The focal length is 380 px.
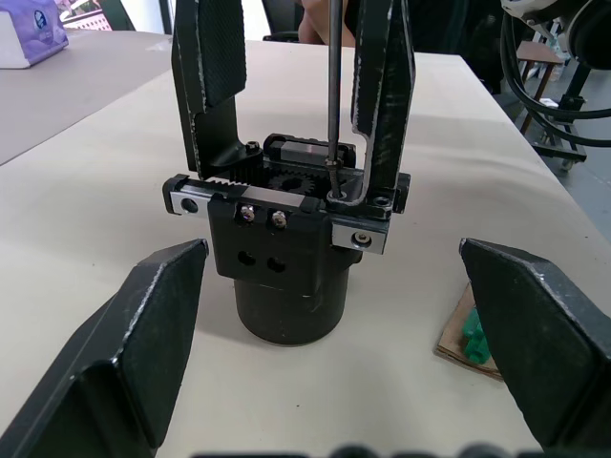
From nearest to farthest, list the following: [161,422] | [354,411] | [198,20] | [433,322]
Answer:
1. [161,422]
2. [198,20]
3. [354,411]
4. [433,322]

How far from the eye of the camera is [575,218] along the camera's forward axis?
228 mm

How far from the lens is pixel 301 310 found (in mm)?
137

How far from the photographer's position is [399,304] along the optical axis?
6.72 inches

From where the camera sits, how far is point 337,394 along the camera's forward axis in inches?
5.33

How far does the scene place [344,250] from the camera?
0.122 metres

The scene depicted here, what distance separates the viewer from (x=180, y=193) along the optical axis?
12.5 centimetres

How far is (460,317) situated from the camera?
160 mm

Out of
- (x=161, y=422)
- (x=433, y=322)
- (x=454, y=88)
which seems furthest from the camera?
(x=454, y=88)

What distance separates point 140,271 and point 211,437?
77 mm

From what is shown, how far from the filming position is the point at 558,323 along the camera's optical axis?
6.5 centimetres

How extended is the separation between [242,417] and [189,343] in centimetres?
5.4

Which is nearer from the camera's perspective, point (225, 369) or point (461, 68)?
point (225, 369)

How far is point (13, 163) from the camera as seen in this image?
0.271 metres

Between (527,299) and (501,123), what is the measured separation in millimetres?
335

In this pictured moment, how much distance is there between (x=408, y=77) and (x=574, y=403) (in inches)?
2.97

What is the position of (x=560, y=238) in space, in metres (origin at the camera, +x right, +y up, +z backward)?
(0.146, -0.008, -0.212)

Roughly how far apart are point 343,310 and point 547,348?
0.099m

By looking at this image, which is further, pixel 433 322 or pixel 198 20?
pixel 433 322

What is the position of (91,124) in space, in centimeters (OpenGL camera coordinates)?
(-18.6, 8.8, -33.0)

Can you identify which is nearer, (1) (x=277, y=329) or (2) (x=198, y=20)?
(2) (x=198, y=20)

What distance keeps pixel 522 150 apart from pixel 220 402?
298 millimetres

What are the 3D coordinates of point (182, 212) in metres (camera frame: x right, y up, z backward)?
(-0.041, 0.004, -0.130)
